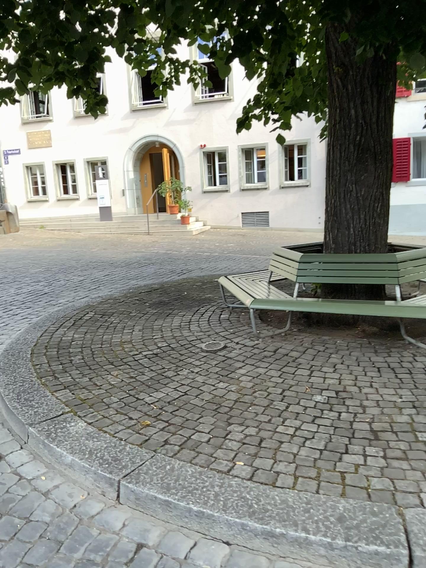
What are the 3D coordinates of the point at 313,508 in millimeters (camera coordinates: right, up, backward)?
(405, -923, -1928)

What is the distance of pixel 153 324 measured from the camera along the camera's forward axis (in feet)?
15.9

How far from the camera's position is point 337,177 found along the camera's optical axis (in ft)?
14.7

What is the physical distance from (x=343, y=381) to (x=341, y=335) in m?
1.03

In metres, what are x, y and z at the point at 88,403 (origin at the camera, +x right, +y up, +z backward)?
(-0.79, -0.77, -2.99)

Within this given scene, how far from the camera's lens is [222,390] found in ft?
10.4

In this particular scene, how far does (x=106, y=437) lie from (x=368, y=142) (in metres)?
3.43

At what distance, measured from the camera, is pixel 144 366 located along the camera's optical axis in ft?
12.1

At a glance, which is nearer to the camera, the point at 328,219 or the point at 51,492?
the point at 51,492

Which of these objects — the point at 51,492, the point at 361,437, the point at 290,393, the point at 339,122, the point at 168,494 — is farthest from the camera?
the point at 339,122

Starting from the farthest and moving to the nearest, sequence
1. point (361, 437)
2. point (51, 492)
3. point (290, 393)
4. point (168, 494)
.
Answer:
point (290, 393)
point (361, 437)
point (51, 492)
point (168, 494)

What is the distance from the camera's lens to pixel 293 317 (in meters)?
4.73

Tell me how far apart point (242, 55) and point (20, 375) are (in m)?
3.45

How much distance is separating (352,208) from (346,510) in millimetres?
3135

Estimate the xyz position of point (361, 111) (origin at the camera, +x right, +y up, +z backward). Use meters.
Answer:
(1.35, 1.56, -4.30)

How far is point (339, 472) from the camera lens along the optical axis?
218 centimetres

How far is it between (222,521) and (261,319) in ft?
9.61

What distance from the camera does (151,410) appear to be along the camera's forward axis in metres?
2.88

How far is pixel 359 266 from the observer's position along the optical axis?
4160 mm

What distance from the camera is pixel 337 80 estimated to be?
4.39 meters

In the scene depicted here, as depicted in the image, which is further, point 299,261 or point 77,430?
point 299,261

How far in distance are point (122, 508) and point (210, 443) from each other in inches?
21.9

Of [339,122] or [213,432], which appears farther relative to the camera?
[339,122]
